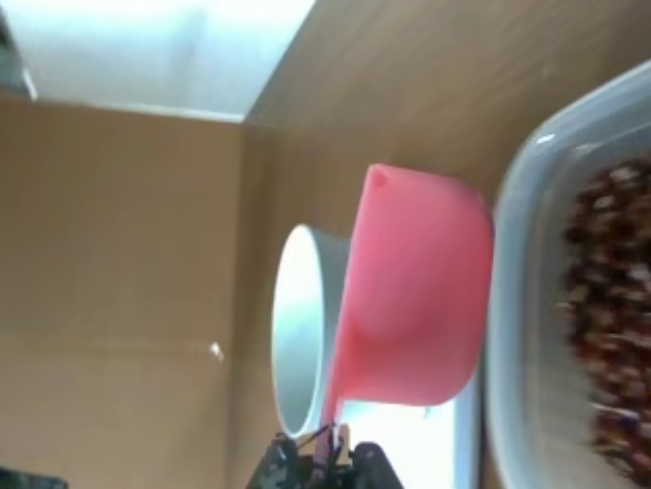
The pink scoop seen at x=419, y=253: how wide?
roughly 2.6 cm
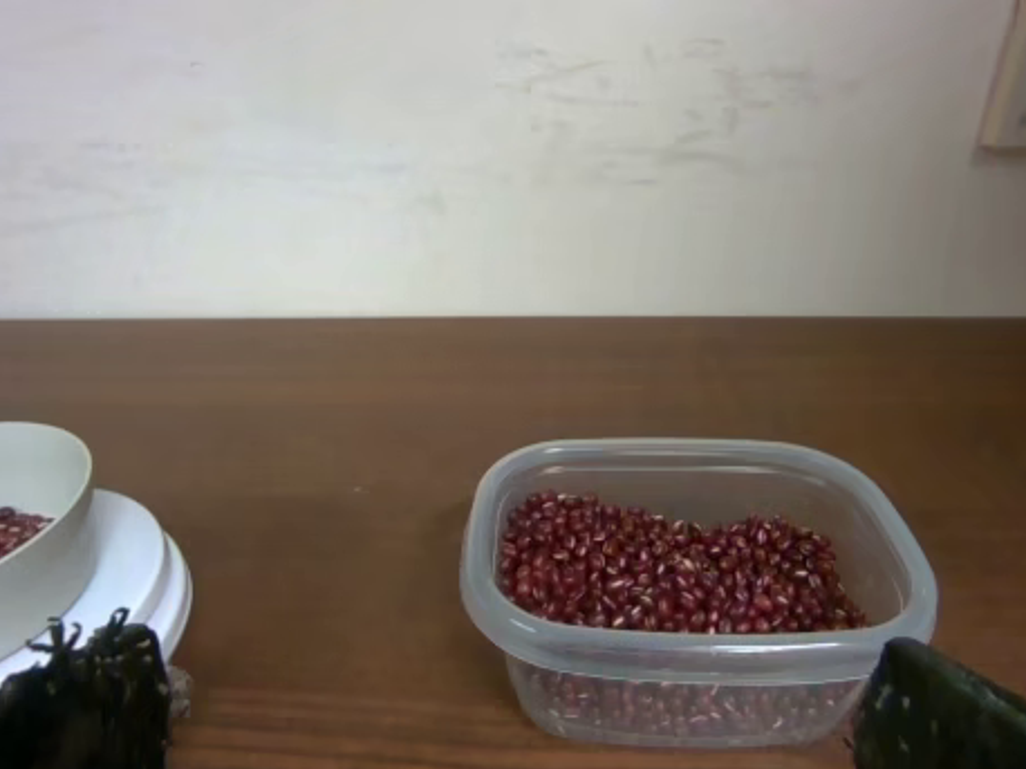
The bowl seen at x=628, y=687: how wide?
roughly 15.5 cm
